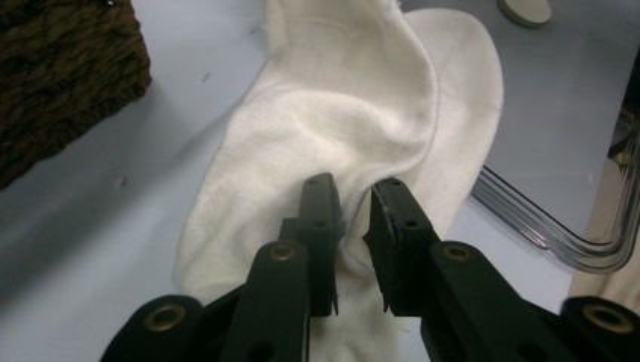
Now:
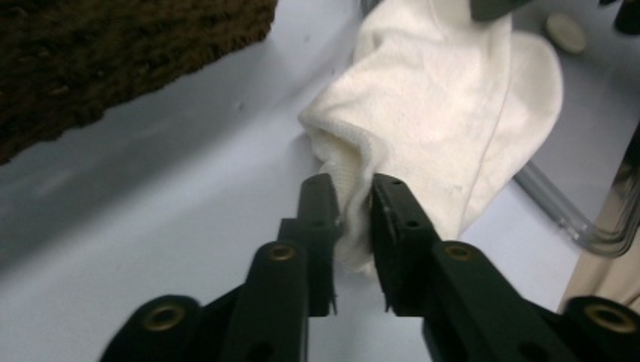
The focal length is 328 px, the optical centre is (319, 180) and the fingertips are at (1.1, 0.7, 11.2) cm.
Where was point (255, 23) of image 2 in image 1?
[122, 79]
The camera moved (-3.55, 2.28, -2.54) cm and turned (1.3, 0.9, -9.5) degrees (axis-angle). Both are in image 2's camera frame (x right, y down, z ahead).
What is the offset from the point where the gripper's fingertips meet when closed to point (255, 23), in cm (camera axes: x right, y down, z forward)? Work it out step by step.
Match in image 1: (122, 79)
Lens distortion: small
With the camera's turn undone = (122, 79) rotated by (-1.3, -0.9, 9.5) degrees = (135, 55)
Shift in x = 135 - 255 = -120 px
Pixels from centre = 135 - 319 = -184 px
Depth = (focal length · move right - pixels from centre · move ahead) / shift = (328 · (-3.55) - (-184) · (-2.54)) / (-120) = (-1164.4 - 467.36) / (-120) = -1631.76 / (-120) = 13.6 cm
Right of the camera = (x - centre x) · depth / focal length = (255 - 319) · 13.6 / 328 = -2.7 cm
Down from the camera = (y - centre y) · depth / focal length = (23 - 180) · 13.6 / 328 = -6.5 cm
From the fingertips = (right, down, depth) - fingertips = (-2.7, -6.5, 13.6) - (1.1, 0.7, 11.2) = (-3.8, -7.2, 2.4) cm
Would the fingertips close on that exact spot? no
